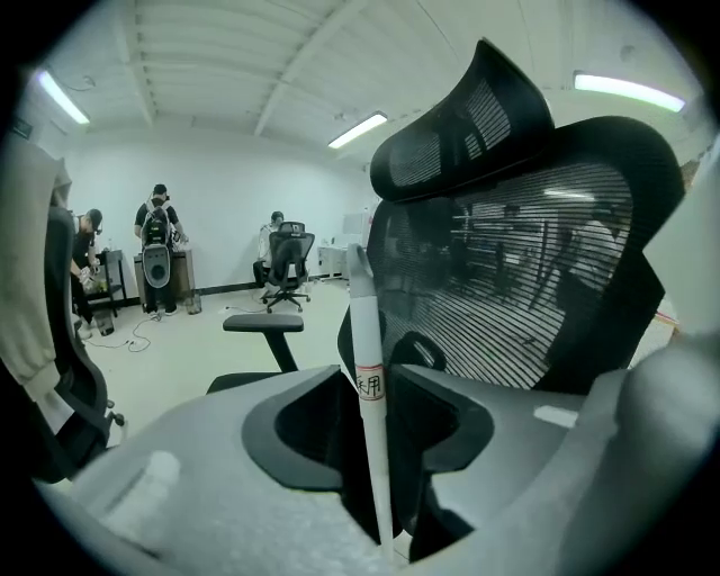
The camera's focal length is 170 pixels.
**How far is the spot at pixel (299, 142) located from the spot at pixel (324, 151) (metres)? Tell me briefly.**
It comes to 0.57 m.

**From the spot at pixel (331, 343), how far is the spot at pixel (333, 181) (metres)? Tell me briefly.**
Looks like 3.32 m.

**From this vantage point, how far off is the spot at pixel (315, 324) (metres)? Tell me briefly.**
Roughly 1.75 m from the viewpoint.

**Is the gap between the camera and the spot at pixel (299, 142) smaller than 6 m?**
yes

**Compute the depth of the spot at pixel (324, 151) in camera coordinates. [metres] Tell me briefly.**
Somewhere near 2.99 m.

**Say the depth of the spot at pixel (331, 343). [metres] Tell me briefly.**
Looks like 1.43 m.

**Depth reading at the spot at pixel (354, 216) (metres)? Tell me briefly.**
3.49 m.

